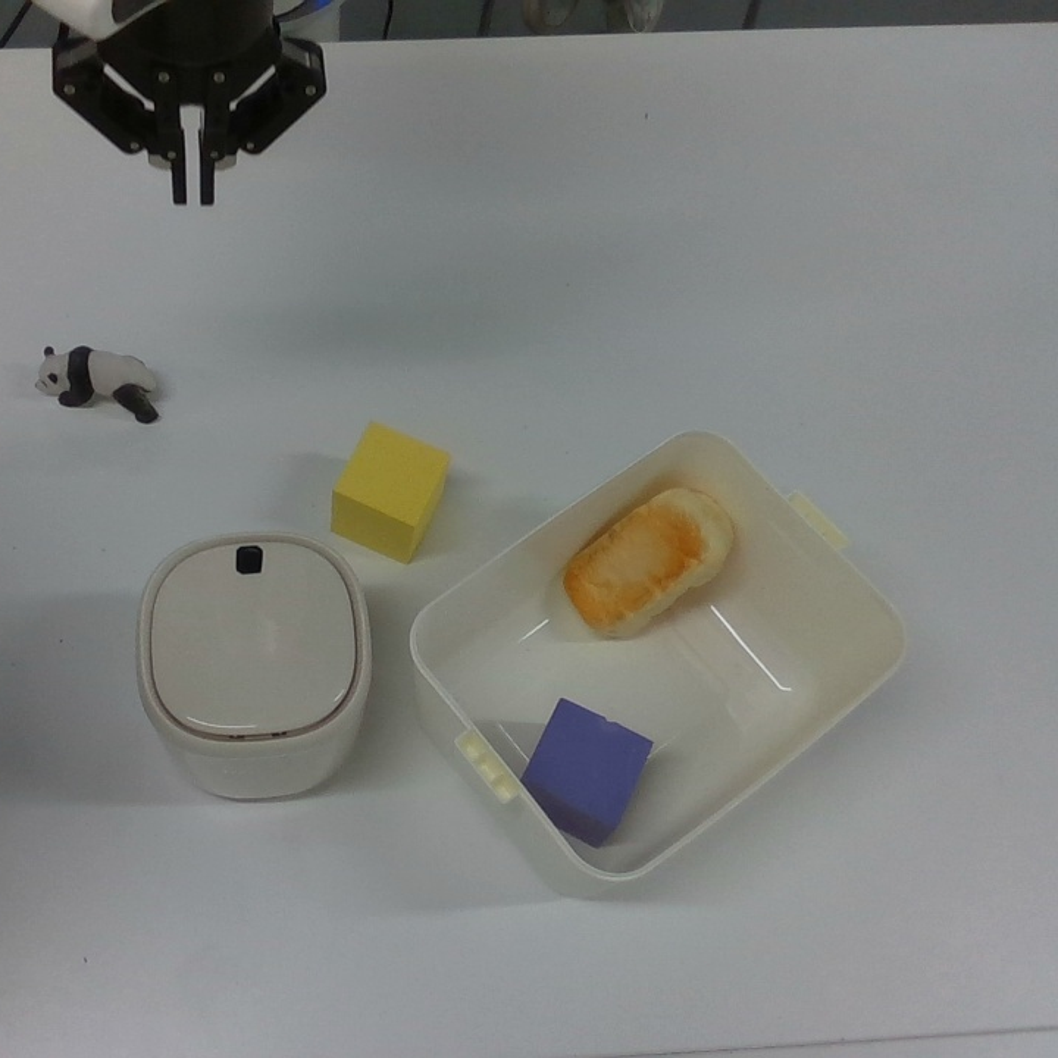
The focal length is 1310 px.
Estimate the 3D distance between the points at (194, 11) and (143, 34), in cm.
2.8
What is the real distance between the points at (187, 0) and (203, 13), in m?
0.010
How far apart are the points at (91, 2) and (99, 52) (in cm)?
12.1
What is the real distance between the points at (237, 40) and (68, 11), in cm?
10.0
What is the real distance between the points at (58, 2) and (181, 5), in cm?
6.9
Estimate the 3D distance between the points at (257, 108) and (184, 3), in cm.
12.6
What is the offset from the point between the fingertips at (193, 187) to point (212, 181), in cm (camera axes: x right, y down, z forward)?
1.2, 0.2, -2.0
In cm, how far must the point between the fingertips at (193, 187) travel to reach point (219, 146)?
5.1
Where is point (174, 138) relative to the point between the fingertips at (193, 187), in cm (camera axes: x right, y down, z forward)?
-0.3, -1.0, -5.4
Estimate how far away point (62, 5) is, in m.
0.488
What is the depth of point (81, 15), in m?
0.487
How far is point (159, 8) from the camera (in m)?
0.544
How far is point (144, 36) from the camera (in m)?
0.562
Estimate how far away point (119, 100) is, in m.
0.651
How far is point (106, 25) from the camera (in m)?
0.496
